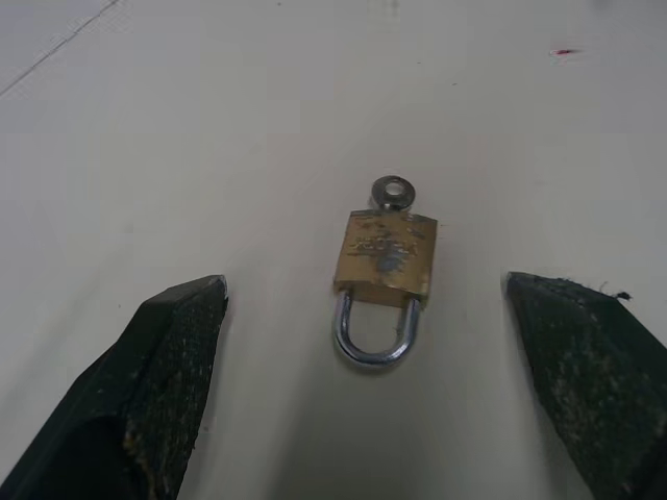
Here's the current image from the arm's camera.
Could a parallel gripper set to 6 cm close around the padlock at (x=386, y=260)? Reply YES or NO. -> YES.
